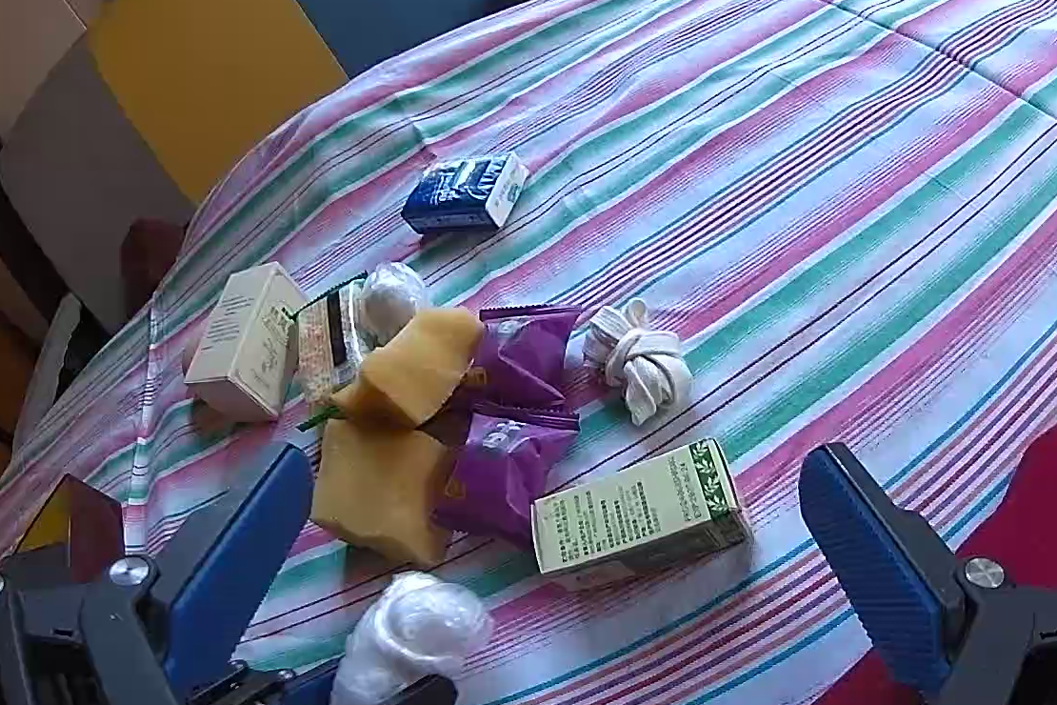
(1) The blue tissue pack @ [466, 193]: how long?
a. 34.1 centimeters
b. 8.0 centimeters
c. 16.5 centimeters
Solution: b
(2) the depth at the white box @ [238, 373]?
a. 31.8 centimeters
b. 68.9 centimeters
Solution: a
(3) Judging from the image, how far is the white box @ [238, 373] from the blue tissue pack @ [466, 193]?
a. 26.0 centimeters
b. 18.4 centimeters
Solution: b
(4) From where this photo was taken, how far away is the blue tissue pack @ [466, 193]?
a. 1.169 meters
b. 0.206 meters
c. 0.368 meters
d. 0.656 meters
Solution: c
